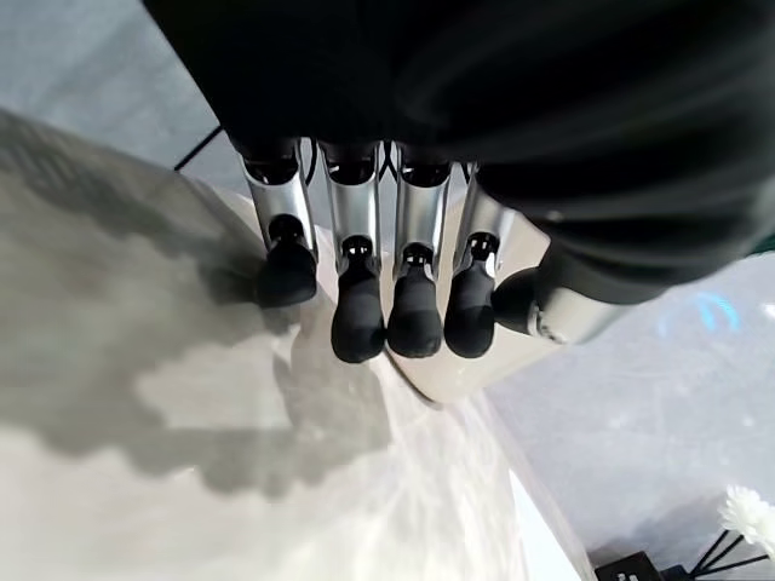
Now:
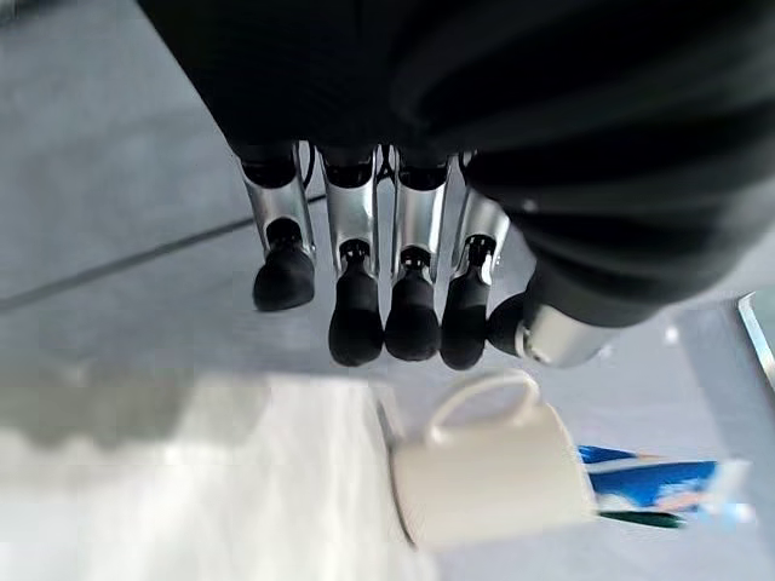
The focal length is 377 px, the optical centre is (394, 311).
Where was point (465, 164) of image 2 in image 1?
on the gripper
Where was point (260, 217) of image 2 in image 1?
on the gripper
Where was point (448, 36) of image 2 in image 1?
on the gripper
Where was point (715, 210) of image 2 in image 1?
on the gripper
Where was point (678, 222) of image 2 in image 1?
on the gripper
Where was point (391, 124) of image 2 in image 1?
on the gripper
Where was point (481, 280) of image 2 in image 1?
on the gripper
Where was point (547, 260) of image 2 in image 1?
on the gripper
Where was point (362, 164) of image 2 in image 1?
on the gripper
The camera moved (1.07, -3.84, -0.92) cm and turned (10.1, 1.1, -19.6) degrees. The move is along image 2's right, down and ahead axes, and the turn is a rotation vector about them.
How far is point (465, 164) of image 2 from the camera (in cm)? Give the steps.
Same point in image 1: it moves with the camera, so can't triangulate
Estimated depth ≈ 7.2 cm
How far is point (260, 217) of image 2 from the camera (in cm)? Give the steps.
Same point in image 1: it moves with the camera, so can't triangulate
Estimated depth ≈ 12.5 cm
